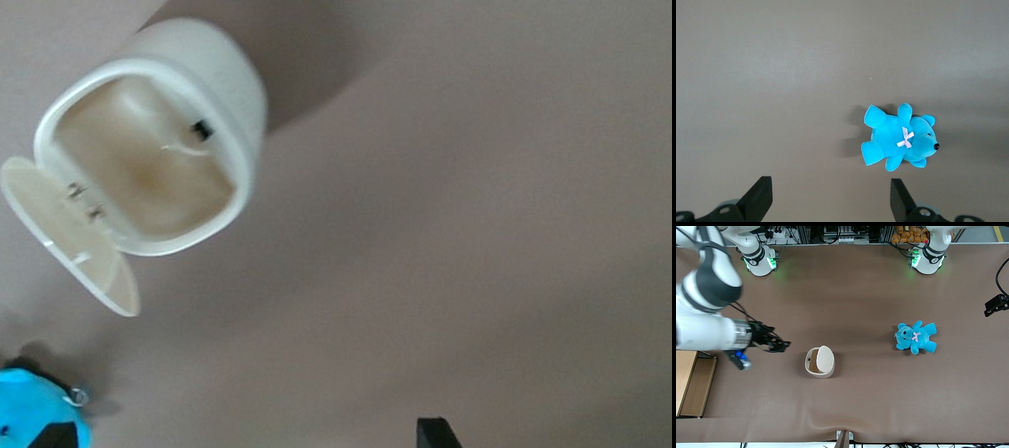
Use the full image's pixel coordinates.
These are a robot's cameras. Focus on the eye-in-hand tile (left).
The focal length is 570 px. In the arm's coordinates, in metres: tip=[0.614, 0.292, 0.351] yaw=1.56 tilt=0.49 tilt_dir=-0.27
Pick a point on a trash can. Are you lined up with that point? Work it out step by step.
Trash can: pixel (157, 144)
Spot straight below the gripper: (336, 33)
Error right in the image ≈ -0.129 m
Error up in the image ≈ -0.064 m
Image right, in the arm's axes = (cos(yaw), sin(yaw)) = (cos(1.56), sin(1.56)) = (0.011, 1.000)
Image up, in the arm's axes = (-sin(yaw), cos(yaw)) = (-1.000, 0.011)
Move = error right × image right + error up × image up = -0.129 × (0.011, 1.000) + (-0.064) × (-1.000, 0.011) = (0.063, -0.130) m
Target = tip + move = (0.614, 0.292) + (0.063, -0.130) = (0.677, 0.162) m
Length of the move = √(0.063² + (-0.130)²) = 0.144 m
Lined up (within 0.02 m)? 0.144 ≥ 0.02, so no
